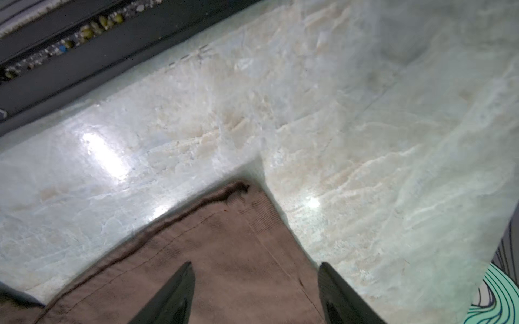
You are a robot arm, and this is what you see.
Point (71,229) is 0.0 in above the table.
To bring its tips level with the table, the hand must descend 2.1 in.
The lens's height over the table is 4.4 in.
